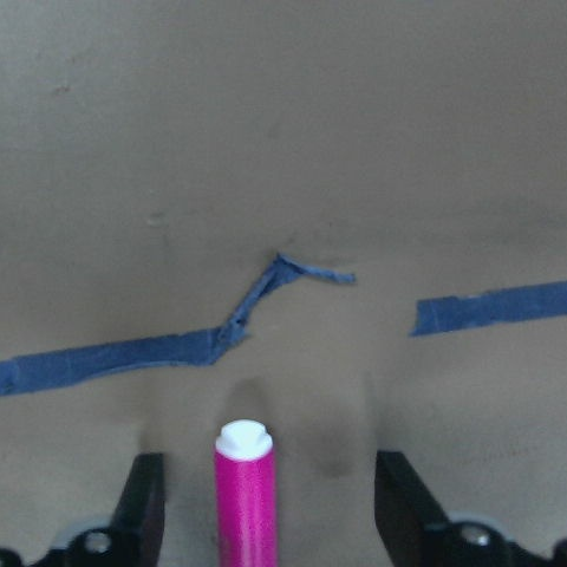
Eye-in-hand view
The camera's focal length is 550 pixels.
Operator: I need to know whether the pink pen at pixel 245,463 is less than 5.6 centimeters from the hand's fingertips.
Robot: yes
